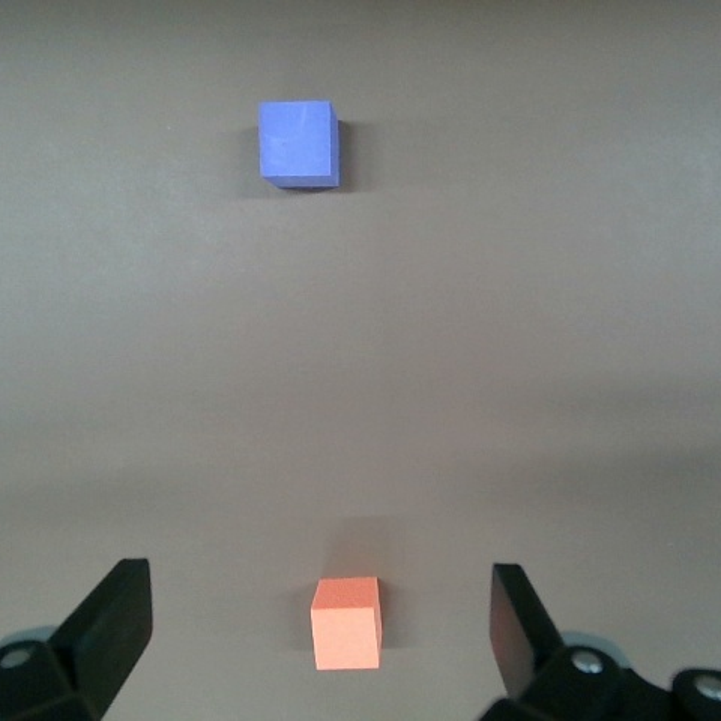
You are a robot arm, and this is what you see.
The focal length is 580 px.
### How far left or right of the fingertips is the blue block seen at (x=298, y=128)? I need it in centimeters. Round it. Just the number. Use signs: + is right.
-4

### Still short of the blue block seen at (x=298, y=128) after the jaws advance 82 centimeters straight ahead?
No.

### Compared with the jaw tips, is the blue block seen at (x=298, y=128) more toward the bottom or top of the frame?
Top.

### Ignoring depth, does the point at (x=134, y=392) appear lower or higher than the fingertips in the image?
Higher.

